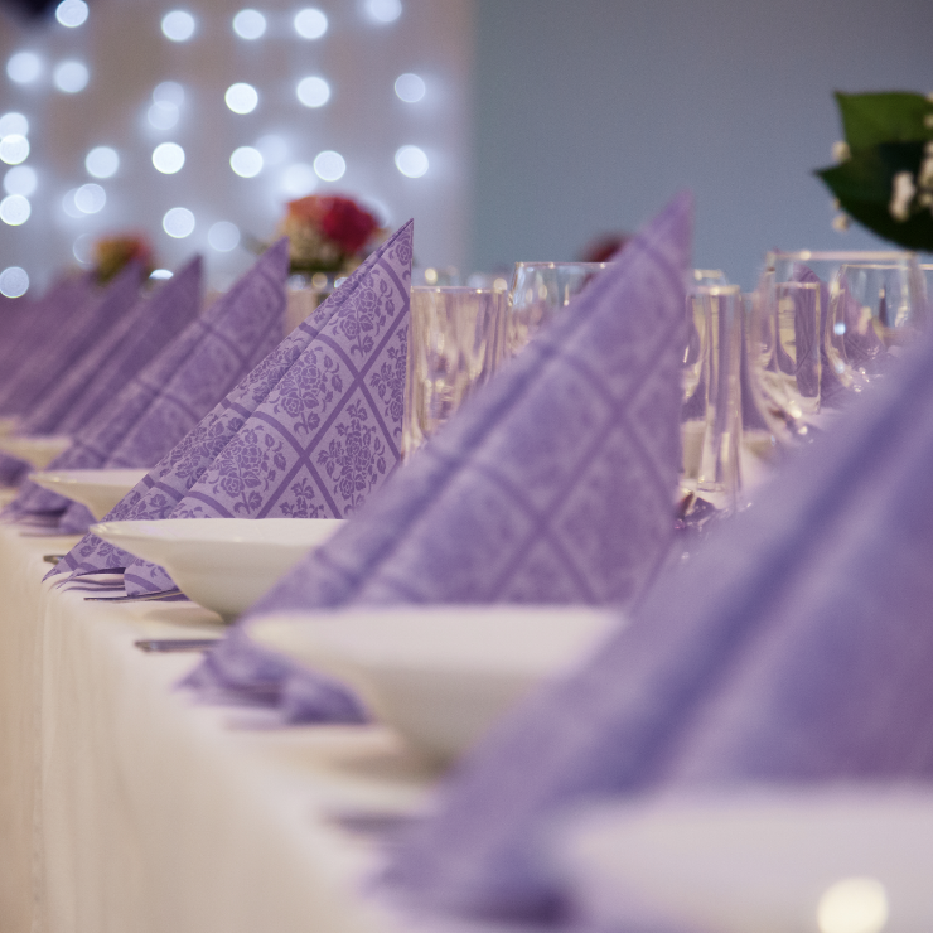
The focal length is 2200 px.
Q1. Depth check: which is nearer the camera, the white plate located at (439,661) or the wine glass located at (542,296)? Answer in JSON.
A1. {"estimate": "white plate"}

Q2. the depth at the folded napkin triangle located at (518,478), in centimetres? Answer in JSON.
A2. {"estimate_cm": 97.9}

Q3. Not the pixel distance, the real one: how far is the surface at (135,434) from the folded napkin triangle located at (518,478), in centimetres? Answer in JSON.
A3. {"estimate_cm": 66.4}

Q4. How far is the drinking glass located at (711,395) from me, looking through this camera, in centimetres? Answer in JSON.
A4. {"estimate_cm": 128.6}

